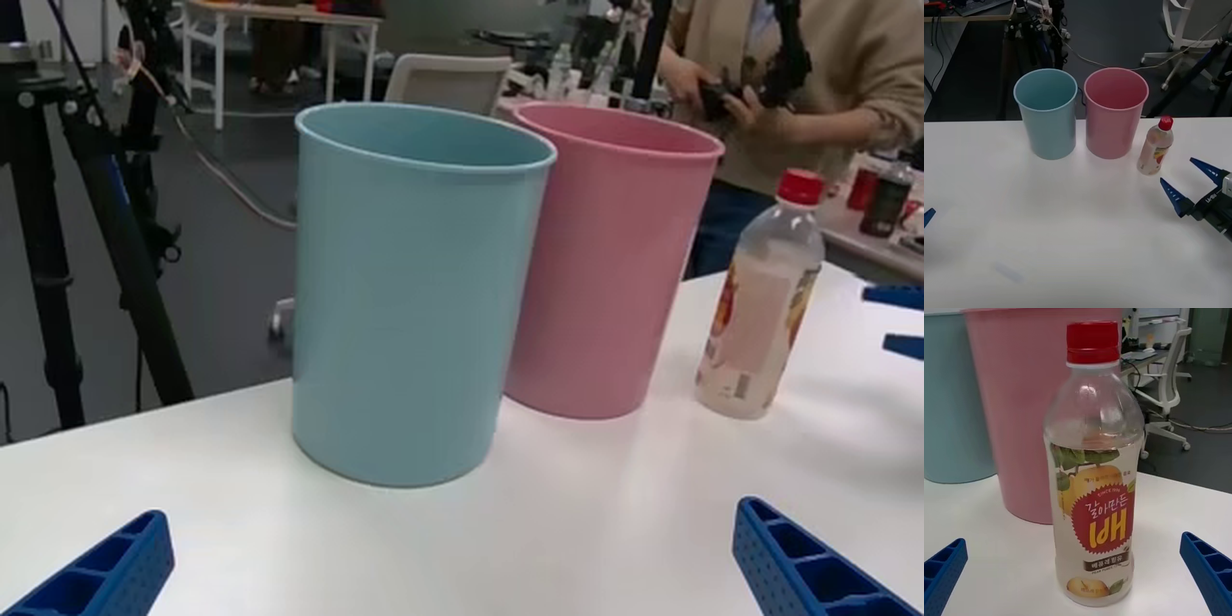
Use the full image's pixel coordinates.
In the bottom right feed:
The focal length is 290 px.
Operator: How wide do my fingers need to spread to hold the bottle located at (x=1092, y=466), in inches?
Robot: About 2.3 in, judging by the image.
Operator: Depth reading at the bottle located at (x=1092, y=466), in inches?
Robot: About 6.9 in from the camera.
